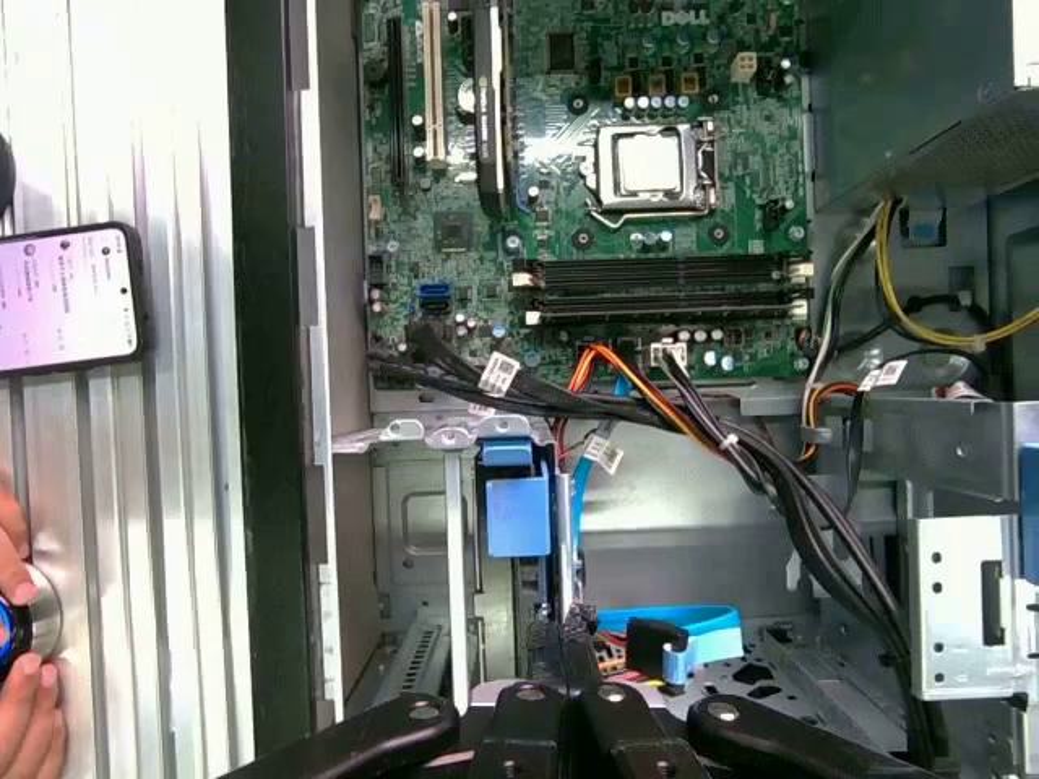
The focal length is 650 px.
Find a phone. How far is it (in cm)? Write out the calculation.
Location: (70, 283)
Edge pixels: (67, 229), (74, 369)
Apparent size = sqrt((74 - 67)^2 + (369 - 229)^2) = 140 px
Actual size: about 7.9 cm
Distance = focal length * actual size / apparent size = 650 * 7.9 / 140 = 36.7 cm
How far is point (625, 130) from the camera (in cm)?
35.3
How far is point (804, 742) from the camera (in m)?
0.100
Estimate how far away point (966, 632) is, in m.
0.211
